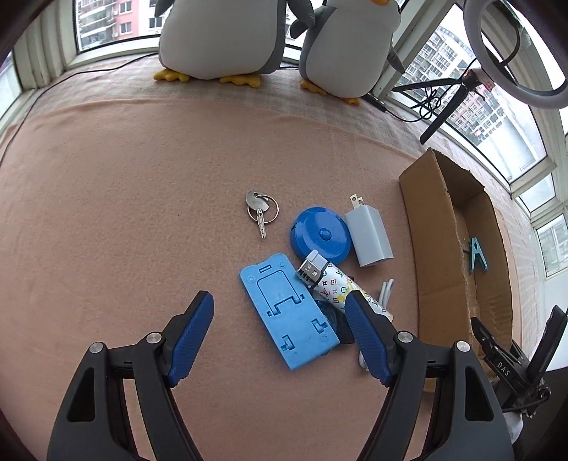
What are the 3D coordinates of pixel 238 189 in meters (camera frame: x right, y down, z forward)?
(-0.033, -0.037, 0.172)

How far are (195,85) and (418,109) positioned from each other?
45.0 cm

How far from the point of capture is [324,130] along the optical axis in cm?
23.2

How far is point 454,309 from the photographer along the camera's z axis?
12.9 centimetres

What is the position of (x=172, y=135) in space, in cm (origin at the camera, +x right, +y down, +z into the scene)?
(-10.3, -9.6, 17.6)

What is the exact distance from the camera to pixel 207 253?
147mm

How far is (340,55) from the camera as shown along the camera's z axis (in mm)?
209

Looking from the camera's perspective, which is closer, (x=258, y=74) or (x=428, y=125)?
(x=258, y=74)

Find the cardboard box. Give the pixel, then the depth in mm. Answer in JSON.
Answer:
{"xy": [431, 245], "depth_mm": 171}

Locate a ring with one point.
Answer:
(261, 211)

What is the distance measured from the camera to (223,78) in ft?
0.737

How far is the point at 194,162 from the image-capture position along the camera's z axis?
0.171m

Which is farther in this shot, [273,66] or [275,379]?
[273,66]

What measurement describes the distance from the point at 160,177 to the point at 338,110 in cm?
24.8

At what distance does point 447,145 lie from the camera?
1.211ft

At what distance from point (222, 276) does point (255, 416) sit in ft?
0.343

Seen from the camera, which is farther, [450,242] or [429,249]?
[429,249]

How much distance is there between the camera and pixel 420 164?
19.5 centimetres

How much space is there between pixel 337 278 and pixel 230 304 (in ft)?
0.239
